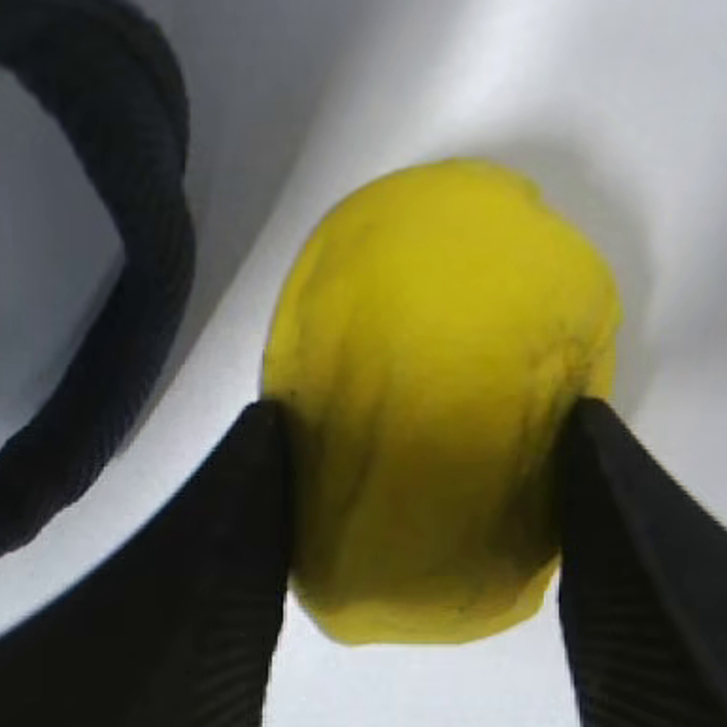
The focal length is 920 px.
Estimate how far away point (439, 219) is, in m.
0.115
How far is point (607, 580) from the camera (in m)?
0.094
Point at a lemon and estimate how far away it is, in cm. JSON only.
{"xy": [435, 420], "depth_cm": 10.7}
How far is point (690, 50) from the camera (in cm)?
14.0
